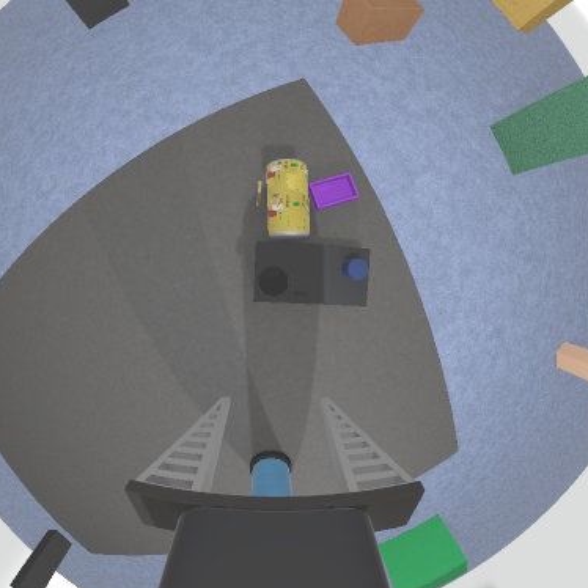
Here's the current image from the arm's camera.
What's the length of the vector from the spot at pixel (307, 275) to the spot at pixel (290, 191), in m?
About 0.131 m.
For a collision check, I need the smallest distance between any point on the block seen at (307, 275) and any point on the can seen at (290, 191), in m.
About 0.010 m.
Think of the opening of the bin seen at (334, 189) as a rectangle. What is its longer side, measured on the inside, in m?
About 0.070 m.
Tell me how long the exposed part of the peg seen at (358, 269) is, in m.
About 0.035 m.
